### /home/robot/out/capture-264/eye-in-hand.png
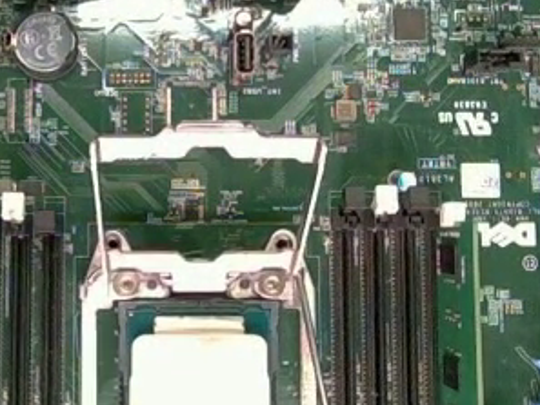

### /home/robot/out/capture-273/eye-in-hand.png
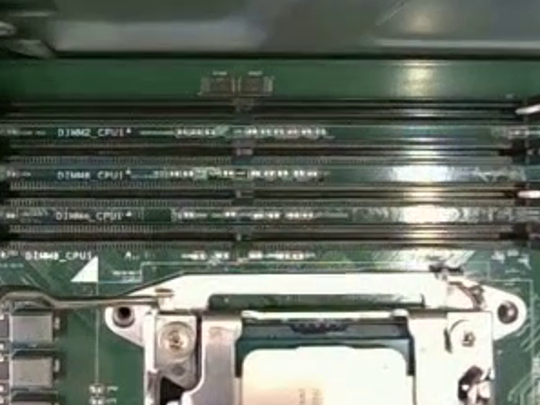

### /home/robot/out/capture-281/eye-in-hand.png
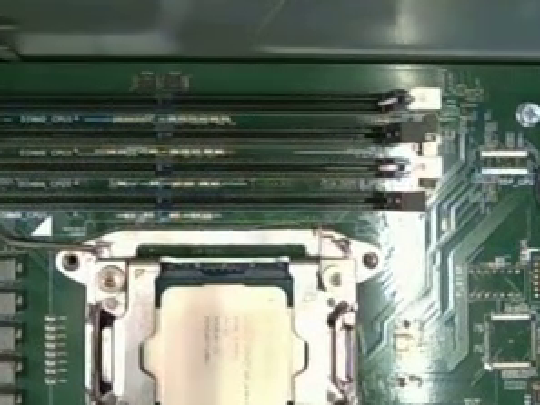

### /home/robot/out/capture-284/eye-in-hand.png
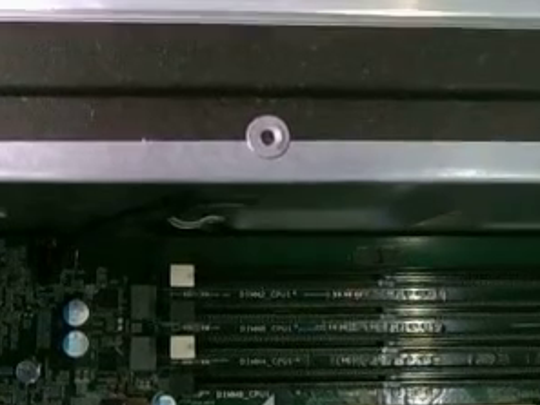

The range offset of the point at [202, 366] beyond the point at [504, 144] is 13 cm.
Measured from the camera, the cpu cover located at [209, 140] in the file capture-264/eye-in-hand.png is 18 cm away.
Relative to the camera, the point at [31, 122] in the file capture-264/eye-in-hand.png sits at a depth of 23 cm.
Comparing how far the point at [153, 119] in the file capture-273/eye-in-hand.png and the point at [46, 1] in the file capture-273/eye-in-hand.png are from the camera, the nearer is the point at [46, 1] in the file capture-273/eye-in-hand.png.
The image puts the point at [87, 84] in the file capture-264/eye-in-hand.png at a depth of 23 cm.
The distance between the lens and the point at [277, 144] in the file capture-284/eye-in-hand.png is 8 cm.
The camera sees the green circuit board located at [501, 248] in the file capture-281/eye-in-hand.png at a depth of 24 cm.
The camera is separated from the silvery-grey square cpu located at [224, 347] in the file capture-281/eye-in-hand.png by 22 cm.
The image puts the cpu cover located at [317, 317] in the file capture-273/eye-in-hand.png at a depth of 18 cm.
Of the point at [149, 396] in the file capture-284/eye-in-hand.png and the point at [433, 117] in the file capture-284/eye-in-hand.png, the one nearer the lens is the point at [433, 117] in the file capture-284/eye-in-hand.png.
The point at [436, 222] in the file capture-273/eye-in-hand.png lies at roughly 18 cm from the camera.
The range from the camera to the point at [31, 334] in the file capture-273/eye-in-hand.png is 16 cm.
